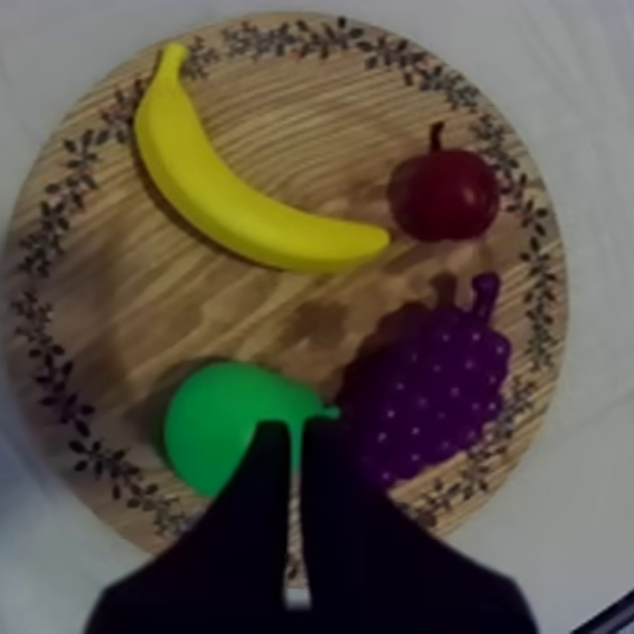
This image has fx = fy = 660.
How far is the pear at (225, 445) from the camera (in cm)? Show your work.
Actual size ≈ 6.9 cm
Edge pixels: (194, 490), (276, 374)
Apparent size = √((276 - 194)² + (490 - 374)²) = 142 px
Depth = focal length · actual size / apparent size = 660 · 6.9 / 142 = 32.1 cm
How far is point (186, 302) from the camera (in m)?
0.349
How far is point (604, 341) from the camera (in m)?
0.411
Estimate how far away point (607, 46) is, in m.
0.413
